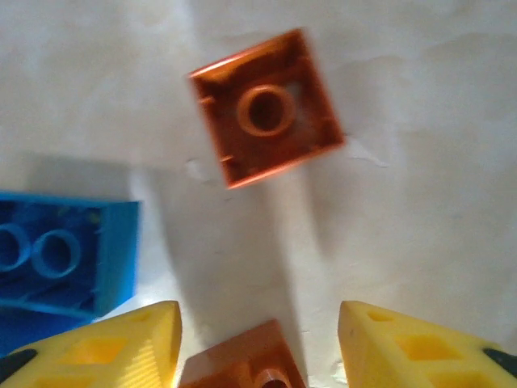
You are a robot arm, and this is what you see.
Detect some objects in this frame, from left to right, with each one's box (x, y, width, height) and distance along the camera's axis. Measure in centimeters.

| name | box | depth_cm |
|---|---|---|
| blue toy brick | [0, 192, 139, 131] | 8.9 |
| blue toy brick | [0, 307, 91, 50] | 9.4 |
| orange toy brick | [179, 320, 126, 68] | 8.8 |
| orange toy brick | [190, 29, 155, 159] | 9.5 |

